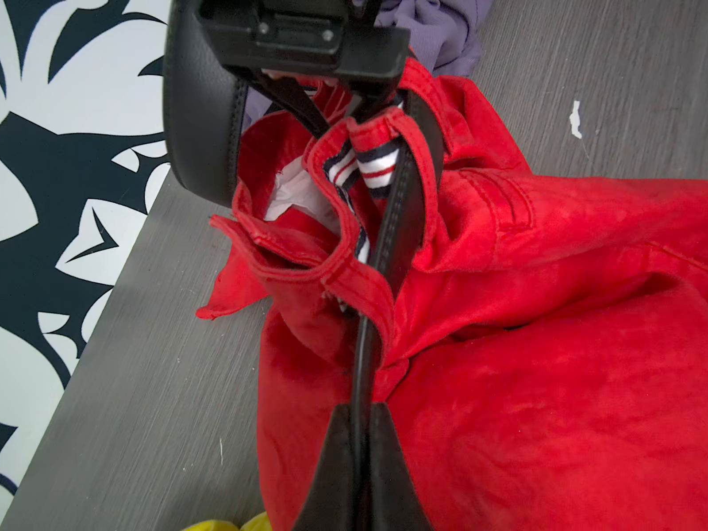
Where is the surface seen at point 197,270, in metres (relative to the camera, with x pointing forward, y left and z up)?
(0.406, 0.213, -0.005)

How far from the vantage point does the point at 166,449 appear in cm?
34.9

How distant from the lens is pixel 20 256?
0.413 m

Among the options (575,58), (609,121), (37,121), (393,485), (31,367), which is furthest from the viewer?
(31,367)

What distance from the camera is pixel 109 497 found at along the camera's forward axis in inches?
14.57

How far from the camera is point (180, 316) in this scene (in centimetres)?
39.8

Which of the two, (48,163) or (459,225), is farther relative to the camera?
(48,163)

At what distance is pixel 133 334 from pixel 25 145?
27.1cm

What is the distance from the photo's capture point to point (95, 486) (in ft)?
1.266

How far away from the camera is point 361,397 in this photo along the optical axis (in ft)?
0.276

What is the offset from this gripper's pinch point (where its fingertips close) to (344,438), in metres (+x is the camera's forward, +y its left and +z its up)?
(-0.019, 0.003, 0.006)

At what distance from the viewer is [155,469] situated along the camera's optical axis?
1.141ft

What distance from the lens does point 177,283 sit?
0.418m

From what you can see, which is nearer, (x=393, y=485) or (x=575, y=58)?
(x=393, y=485)

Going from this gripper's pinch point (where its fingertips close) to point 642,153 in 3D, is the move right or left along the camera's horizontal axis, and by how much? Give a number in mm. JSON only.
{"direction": "right", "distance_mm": 217}

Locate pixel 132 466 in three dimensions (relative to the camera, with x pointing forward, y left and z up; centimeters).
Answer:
(36.6, 26.8, -22.6)

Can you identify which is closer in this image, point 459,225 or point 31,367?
point 459,225

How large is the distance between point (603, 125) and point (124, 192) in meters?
0.634

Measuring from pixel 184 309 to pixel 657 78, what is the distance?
20.85 inches

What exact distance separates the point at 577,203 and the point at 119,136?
1.968 ft

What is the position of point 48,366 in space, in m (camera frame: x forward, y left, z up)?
(0.466, 0.474, -0.146)

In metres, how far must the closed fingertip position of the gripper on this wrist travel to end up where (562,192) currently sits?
0.148

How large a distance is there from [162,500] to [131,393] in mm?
138

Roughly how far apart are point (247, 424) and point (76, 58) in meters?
0.514

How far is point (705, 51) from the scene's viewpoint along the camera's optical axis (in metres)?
0.219

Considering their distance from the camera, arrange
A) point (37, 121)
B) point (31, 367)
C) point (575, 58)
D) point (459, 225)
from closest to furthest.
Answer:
1. point (459, 225)
2. point (575, 58)
3. point (37, 121)
4. point (31, 367)

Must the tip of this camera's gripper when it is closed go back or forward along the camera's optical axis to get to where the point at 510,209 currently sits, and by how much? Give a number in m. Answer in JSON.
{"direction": "forward", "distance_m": 0.047}
